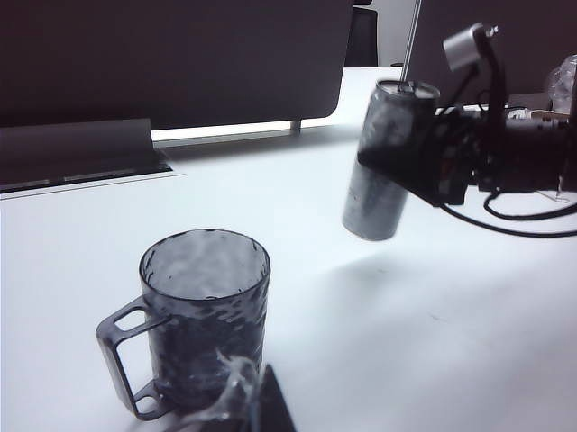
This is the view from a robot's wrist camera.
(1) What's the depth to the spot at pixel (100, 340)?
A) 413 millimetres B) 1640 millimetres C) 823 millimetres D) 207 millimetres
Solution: D
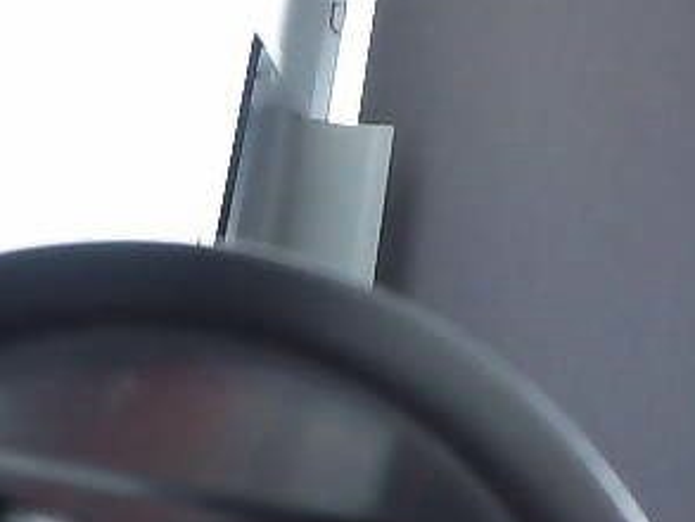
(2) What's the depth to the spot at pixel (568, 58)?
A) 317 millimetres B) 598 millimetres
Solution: B
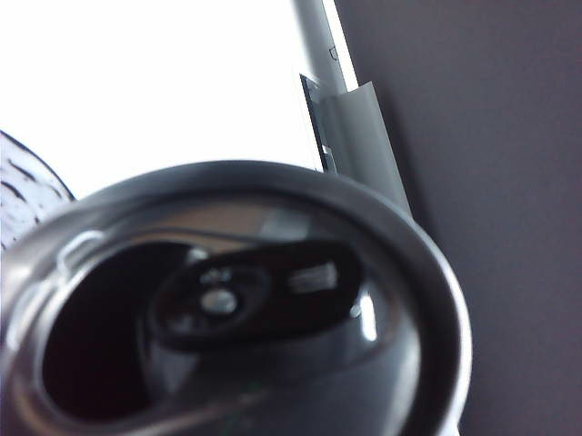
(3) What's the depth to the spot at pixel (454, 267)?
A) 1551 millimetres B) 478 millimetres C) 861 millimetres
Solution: B
